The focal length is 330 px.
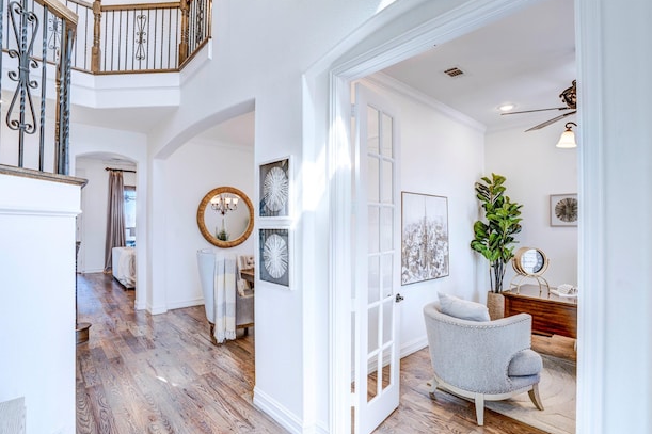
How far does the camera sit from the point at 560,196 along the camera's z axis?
14.8 ft

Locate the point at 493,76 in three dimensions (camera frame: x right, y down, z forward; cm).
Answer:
(169, -142, 335)

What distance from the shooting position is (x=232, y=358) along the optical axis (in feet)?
11.5

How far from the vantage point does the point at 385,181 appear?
249cm

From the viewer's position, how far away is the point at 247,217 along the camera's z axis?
20.8 ft

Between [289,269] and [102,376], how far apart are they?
2.26 metres

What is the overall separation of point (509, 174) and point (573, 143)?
1.63 metres

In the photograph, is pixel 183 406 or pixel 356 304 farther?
pixel 183 406

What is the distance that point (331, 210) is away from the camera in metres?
2.11

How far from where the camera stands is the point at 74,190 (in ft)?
5.28

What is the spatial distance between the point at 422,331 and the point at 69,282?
350cm

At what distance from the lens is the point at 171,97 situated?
165 inches

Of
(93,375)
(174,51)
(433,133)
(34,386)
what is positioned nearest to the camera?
(34,386)

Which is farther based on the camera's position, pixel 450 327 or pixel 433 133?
pixel 433 133

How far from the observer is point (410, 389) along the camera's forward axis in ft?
9.47

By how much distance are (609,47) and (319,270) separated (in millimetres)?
1734

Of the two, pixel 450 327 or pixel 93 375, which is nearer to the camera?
pixel 450 327

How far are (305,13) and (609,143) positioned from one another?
6.27ft

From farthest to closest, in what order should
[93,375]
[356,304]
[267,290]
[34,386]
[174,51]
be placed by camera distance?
[174,51] > [93,375] > [267,290] > [356,304] > [34,386]

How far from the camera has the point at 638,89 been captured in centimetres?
103

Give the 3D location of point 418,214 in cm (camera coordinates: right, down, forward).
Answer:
(108, -2, 385)

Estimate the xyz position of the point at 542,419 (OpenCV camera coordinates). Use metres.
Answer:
(1.59, 1.48, 2.41)

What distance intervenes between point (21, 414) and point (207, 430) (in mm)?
1407
